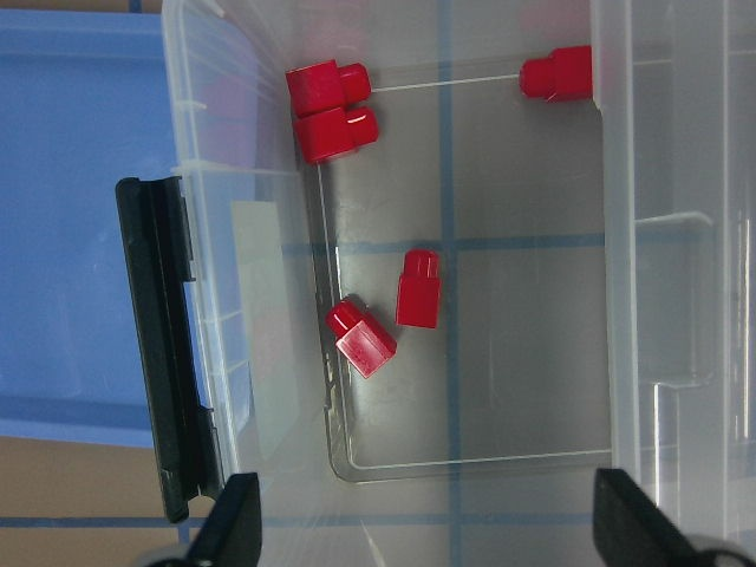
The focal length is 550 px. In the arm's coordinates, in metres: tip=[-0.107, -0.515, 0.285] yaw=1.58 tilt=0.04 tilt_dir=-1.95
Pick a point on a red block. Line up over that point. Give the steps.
Red block: pixel (418, 298)
Where the gripper would land: (412, 329)
Offset right in the image ≈ 0.005 m
Offset up in the image ≈ 0.024 m
Image right, in the arm's axes = (cos(yaw), sin(yaw)) = (cos(1.58), sin(1.58)) = (-0.009, 1.000)
Image up, in the arm's axes = (-sin(yaw), cos(yaw)) = (-1.000, -0.009)
Move = offset right · image right + offset up · image up = 0.005 · (-0.009, 1.000) + 0.024 · (-1.000, -0.009) = (-0.024, 0.005) m
Target = tip + move = (-0.107, -0.515) + (-0.024, 0.005) = (-0.131, -0.510) m
Distance to move = √((-0.024)² + 0.005²) = 0.025 m
Lined up to begin with (within 0.02 m)? 0.025 ≥ 0.02, so no
